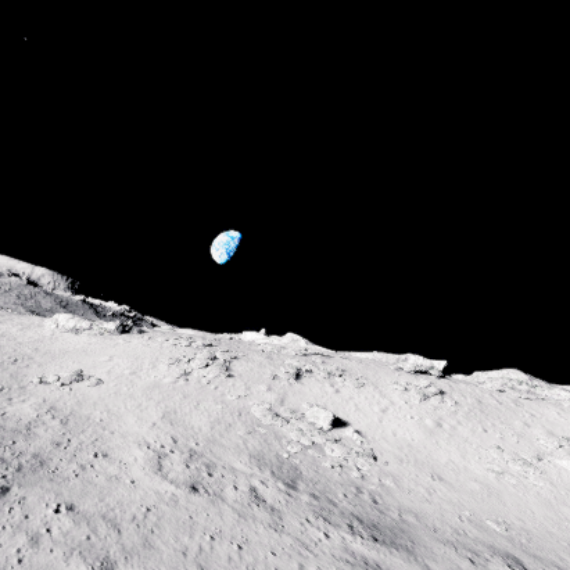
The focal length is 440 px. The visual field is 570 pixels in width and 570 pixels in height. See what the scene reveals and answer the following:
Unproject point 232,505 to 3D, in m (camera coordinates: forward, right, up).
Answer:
(20.19, -2.56, -10.74)

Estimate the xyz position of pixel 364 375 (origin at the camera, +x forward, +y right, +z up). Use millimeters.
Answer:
(46515, 8059, -9821)

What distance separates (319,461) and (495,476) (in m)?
12.7

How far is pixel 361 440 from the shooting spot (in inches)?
1295

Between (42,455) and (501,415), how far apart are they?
125ft

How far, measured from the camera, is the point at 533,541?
2432 centimetres

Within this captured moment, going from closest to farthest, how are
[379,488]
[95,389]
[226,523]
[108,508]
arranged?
[108,508], [226,523], [379,488], [95,389]

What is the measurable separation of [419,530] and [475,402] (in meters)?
23.7

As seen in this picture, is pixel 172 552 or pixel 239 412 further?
pixel 239 412

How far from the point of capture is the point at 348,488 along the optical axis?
25927 mm

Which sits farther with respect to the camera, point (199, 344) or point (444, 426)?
point (199, 344)

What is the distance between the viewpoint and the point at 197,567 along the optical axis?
14.4 meters

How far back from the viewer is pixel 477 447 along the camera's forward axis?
35120 mm

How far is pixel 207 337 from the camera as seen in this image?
196 feet

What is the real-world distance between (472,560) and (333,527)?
21.5ft

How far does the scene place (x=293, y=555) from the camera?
16803 millimetres

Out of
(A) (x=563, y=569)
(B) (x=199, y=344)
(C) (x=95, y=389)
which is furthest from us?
(B) (x=199, y=344)

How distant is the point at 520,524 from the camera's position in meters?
26.1

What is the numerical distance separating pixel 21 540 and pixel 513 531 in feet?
82.7

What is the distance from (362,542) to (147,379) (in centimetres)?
2490

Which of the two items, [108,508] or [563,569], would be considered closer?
[108,508]

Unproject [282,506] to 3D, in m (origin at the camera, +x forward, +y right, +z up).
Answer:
(21.36, -0.18, -11.32)

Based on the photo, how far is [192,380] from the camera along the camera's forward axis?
3882 cm
